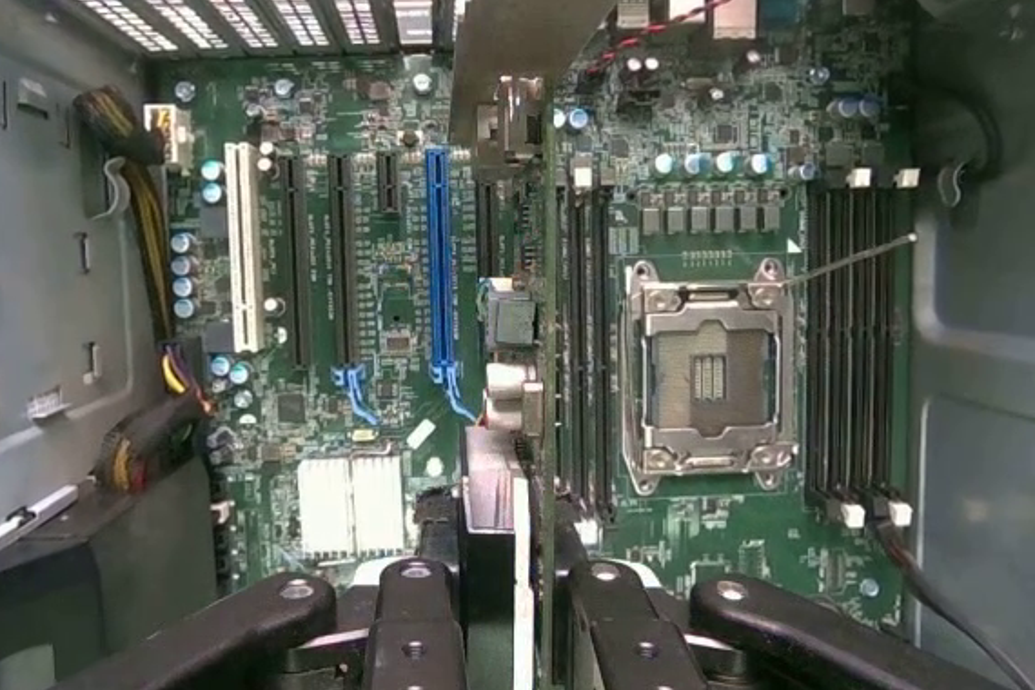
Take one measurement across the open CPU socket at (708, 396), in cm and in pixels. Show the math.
Actual size ≈ 8.2 cm
Endpoints: (705, 284), (710, 472)
Size in pixels = sqrt((710 - 705)^2 + (472 - 284)^2) = 188 px
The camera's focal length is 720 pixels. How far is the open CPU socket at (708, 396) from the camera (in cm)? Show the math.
Distance from the camera = focal length * actual size / size in pixels = 720 * 8.2 / 188 = 31.4 cm
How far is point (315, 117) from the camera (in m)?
0.302
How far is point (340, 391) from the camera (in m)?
0.309
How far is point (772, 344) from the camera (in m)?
0.310
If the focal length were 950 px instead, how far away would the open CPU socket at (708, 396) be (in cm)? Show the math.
Distance from the camera = focal length * actual size / size in pixels = 950 * 8.2 / 188 = 41.4 cm
